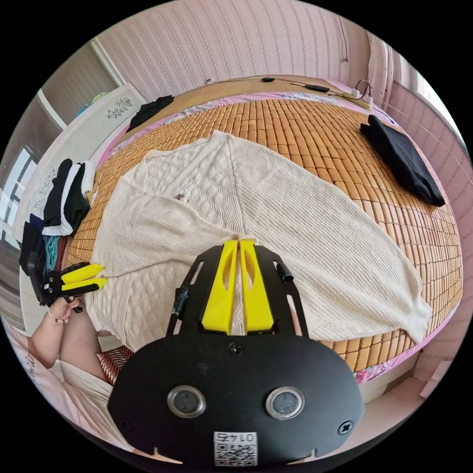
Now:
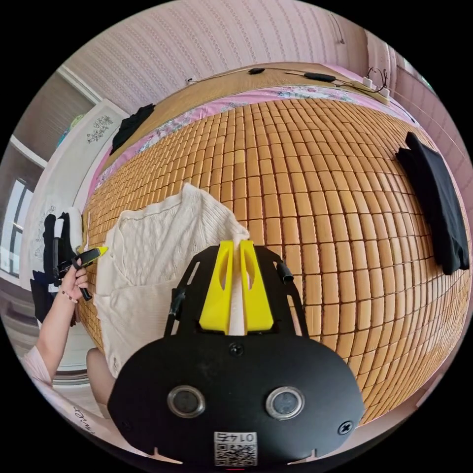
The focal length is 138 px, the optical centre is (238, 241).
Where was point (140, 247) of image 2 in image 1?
[165, 170]
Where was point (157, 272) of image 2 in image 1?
[181, 178]
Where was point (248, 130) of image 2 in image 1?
[258, 112]
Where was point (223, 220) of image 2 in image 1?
[240, 144]
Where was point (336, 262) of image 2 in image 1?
[313, 165]
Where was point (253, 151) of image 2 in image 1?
[260, 121]
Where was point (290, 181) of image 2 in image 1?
[283, 133]
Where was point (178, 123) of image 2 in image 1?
[202, 107]
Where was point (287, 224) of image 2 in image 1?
[281, 148]
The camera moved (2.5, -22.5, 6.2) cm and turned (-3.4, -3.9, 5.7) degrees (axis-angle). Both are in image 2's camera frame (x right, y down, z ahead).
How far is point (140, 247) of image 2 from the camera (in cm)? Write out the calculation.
Same point in image 1: (165, 170)
Lens distortion: too large to triangulate
Depth ≈ 28.9 cm
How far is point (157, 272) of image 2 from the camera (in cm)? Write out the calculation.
Same point in image 1: (181, 178)
Lens distortion: too large to triangulate
Depth ≈ 25.1 cm
